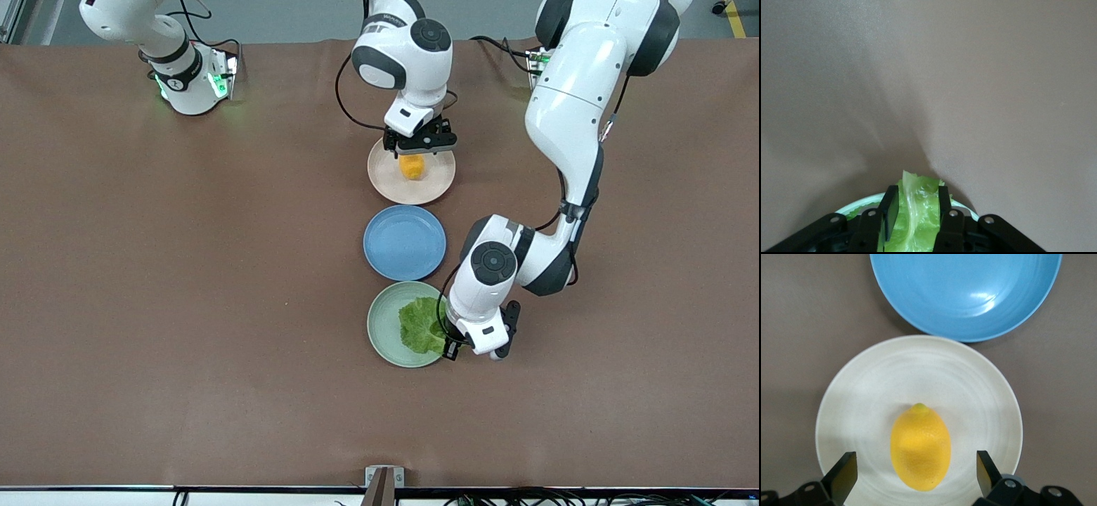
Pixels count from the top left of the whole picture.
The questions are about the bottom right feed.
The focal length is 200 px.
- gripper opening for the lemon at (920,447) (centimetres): 5.9
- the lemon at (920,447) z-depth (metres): 0.187
